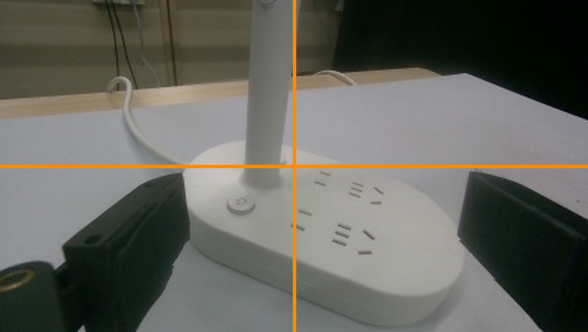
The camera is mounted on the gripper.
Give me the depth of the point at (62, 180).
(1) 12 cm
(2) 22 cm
(2)
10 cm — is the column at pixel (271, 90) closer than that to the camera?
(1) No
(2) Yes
(1)
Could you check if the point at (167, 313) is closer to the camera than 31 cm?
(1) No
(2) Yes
(2)
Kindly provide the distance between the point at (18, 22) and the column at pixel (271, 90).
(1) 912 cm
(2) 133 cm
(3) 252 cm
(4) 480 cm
(2)
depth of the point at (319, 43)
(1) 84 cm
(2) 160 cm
(2)
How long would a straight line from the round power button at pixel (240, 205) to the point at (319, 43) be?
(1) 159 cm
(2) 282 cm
(1)
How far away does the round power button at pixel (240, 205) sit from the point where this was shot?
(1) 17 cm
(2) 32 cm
(1)
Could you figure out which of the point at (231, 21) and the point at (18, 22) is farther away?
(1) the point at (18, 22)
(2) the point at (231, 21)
(2)
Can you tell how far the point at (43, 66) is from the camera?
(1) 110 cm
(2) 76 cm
(1)
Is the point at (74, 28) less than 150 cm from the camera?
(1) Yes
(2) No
(1)
